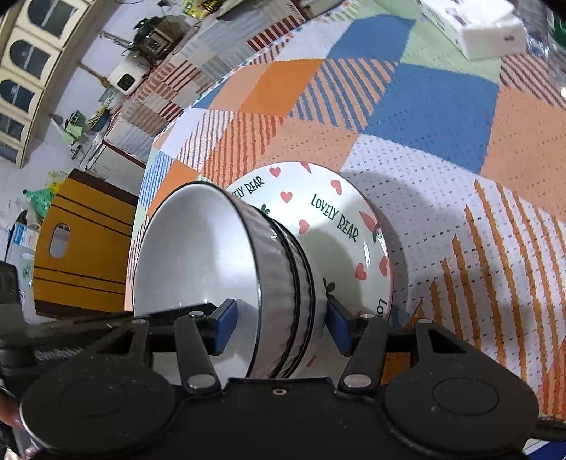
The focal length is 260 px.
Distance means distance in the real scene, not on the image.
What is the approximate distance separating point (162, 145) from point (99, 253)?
330mm

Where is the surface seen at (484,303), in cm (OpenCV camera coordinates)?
(13.6, 3.8, 13.3)

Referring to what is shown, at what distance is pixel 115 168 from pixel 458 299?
1931 mm

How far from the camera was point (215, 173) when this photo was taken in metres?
0.362

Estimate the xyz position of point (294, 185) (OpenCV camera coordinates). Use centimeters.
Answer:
(1.3, -4.8, 20.6)

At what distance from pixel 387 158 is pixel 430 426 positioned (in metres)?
0.217

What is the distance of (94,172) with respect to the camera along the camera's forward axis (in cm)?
150.2

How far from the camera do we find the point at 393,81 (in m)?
0.225

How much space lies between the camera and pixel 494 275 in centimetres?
13.3

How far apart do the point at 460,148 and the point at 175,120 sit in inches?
23.46

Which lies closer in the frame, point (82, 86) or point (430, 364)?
point (430, 364)

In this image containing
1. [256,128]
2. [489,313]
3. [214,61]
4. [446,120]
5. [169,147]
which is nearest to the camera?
[489,313]

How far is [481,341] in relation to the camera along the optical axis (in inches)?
4.96

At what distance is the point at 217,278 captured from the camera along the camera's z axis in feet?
0.523

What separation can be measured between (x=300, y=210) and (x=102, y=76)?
1.916 metres

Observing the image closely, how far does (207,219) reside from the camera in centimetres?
14.3

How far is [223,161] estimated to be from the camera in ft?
1.177

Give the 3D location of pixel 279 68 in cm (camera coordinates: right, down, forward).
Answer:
(0.1, -29.1, 36.2)

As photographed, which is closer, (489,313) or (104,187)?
(489,313)

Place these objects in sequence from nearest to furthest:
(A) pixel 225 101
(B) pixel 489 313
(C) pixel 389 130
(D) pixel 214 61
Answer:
(B) pixel 489 313 < (C) pixel 389 130 < (A) pixel 225 101 < (D) pixel 214 61

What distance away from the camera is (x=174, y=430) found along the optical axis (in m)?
0.039

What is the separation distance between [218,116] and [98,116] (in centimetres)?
163.5
